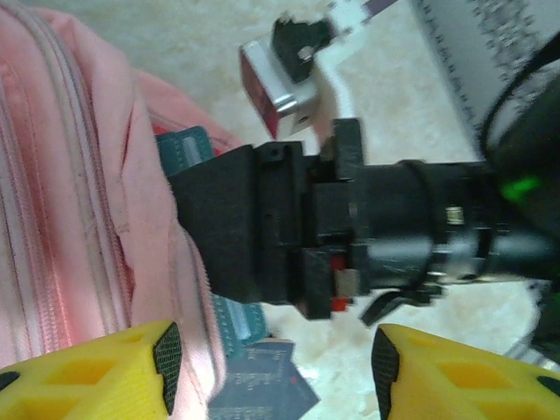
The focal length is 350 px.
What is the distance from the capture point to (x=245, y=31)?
443 mm

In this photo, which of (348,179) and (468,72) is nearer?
(348,179)

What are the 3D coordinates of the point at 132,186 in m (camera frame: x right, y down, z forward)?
(-0.056, -0.009, 0.131)

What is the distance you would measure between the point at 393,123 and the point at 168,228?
47.0 cm

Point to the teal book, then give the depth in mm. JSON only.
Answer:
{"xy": [188, 150], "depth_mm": 163}

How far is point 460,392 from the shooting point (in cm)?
6.0

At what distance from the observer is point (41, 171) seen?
0.13 meters

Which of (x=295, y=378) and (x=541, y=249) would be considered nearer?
(x=541, y=249)

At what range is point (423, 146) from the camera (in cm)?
53.9

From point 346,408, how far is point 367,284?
0.37 m

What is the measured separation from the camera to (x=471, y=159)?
581 mm

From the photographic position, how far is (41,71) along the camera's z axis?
133mm

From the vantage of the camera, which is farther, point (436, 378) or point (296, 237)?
point (296, 237)

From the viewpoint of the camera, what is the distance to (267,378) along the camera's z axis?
360mm

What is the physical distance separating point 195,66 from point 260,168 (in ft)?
1.06

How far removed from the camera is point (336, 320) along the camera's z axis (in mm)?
426

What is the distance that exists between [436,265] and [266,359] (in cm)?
27.4

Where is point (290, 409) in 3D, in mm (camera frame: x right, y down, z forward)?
(11, 214, 367)
